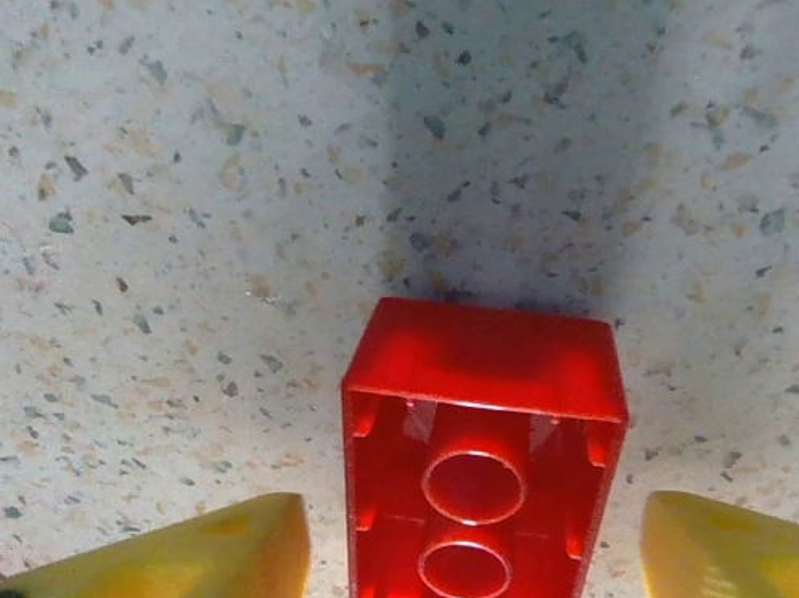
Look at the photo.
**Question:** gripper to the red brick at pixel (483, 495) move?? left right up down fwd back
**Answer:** Right: 0.0 inches; up: 0.6 inches; back: 0.3 inches.

